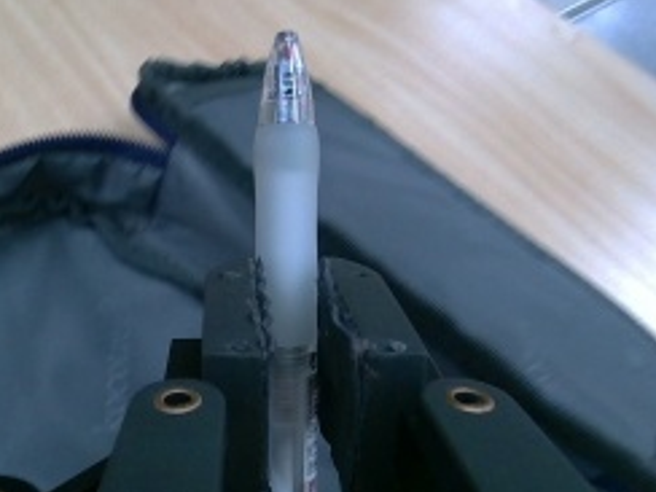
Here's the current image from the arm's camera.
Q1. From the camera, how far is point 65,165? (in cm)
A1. 17.4 cm.

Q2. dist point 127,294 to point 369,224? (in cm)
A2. 7.9 cm.

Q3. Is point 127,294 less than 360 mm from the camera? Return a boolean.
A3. True

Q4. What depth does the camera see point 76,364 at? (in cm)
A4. 16.2 cm.

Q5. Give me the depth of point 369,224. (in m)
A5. 0.180 m.

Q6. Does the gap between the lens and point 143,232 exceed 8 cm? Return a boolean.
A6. True

